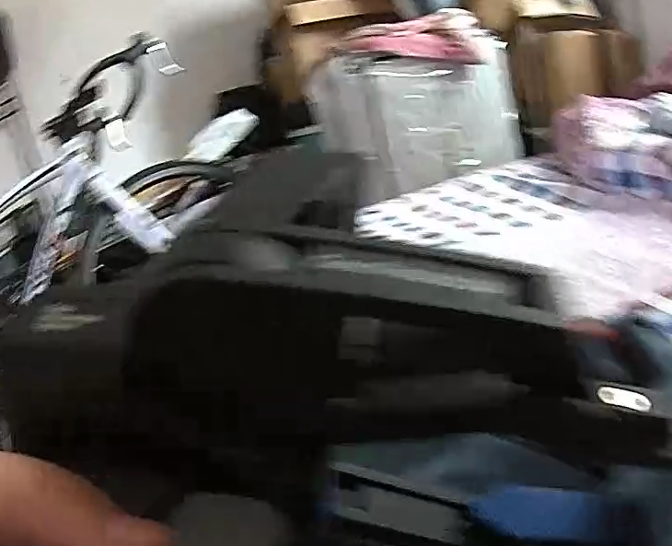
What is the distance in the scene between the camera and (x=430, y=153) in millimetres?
1310

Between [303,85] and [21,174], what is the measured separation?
3.273ft

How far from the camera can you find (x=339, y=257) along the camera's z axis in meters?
0.103

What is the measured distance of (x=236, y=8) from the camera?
1.855 meters

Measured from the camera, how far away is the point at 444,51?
125.4 centimetres

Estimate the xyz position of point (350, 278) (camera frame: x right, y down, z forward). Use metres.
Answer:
(0.002, 0.001, 0.094)

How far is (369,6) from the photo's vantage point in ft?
5.212

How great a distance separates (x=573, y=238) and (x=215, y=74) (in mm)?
1614

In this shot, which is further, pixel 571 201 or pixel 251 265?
pixel 571 201

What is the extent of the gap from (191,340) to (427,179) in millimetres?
1269

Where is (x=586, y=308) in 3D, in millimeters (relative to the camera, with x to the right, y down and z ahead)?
(191, 22, 407)

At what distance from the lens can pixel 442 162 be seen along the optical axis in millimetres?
1322

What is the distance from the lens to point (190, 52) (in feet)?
6.014

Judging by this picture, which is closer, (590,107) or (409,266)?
(409,266)

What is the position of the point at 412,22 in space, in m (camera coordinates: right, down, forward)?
(0.158, -0.627, 1.300)

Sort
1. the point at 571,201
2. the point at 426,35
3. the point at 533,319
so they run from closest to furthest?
1. the point at 533,319
2. the point at 571,201
3. the point at 426,35

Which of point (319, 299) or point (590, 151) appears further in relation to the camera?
point (590, 151)

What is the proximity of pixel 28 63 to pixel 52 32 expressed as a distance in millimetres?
128

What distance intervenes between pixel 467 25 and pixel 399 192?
1.507 ft

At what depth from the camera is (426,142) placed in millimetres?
1302

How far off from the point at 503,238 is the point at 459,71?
812mm

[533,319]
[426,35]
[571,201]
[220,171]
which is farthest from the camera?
[220,171]

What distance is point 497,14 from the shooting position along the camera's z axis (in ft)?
4.318
